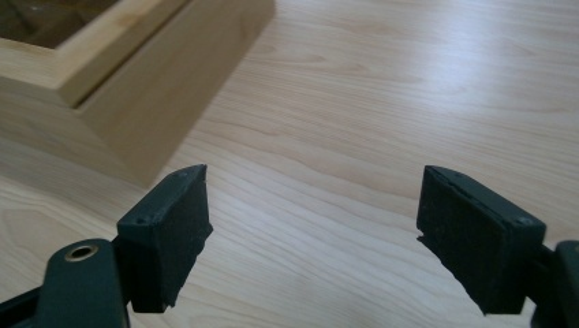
how far is it the box at [157, 75] to the spot at pixel [264, 224]
Use a full sentence.
The Euclidean distance from the box at [157, 75] to the spot at pixel [264, 224] measures 11.7 cm.

How far into the scene is the box at [157, 75], counting from the camera? Use a full sentence.
The picture puts the box at [157, 75] at a depth of 18.9 cm.

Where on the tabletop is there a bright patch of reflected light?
Toward the upper right

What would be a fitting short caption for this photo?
Open gripper over a wood-grain surface

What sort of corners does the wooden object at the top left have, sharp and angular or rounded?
Its corners are sharp and angular.

